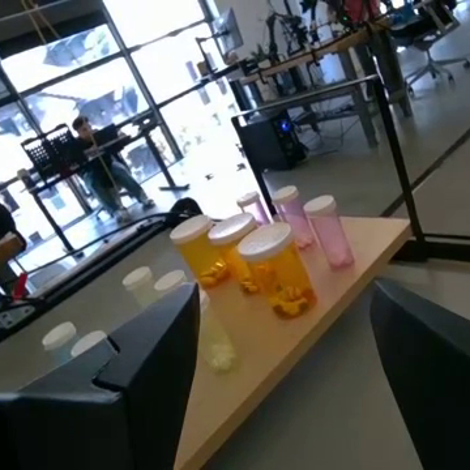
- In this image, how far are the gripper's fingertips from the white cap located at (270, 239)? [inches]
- From the fingertips, the distance to the white cap located at (270, 239) comes to 8.4 in.
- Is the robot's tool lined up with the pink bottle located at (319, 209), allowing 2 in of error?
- No.
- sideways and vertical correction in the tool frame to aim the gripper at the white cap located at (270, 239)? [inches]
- The sideways and vertical offset from the gripper's axis to the white cap located at (270, 239) is 0.2 in right and 2.4 in down.
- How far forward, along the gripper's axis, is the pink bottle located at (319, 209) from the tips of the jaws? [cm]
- The approach-axis offset between the TCP and the pink bottle located at (319, 209) is 23.6 cm.
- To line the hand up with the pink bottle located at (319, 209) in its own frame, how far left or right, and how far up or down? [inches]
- To line the gripper up with the pink bottle located at (319, 209) in its own frame, it should move 1.7 in right and 1.8 in down.
